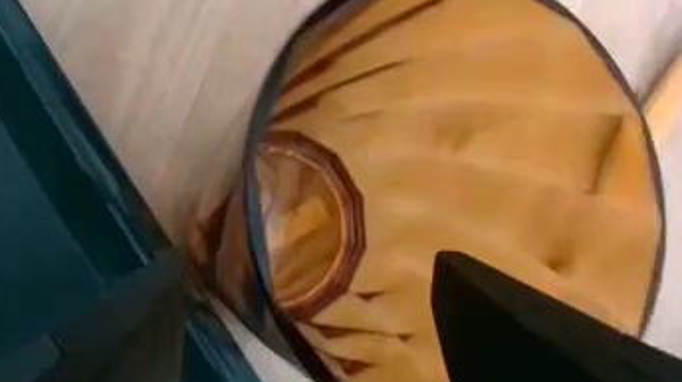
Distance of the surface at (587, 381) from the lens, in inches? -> 3 inches
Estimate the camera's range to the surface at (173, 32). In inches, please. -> 8 inches
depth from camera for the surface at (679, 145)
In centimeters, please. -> 30 centimeters
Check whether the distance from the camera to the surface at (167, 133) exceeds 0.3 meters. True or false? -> False
